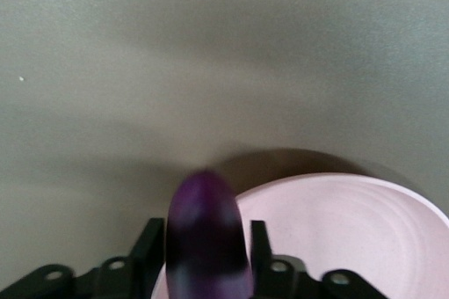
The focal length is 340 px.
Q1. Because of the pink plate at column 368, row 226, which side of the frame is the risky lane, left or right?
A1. Right

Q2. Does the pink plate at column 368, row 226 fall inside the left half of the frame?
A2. No

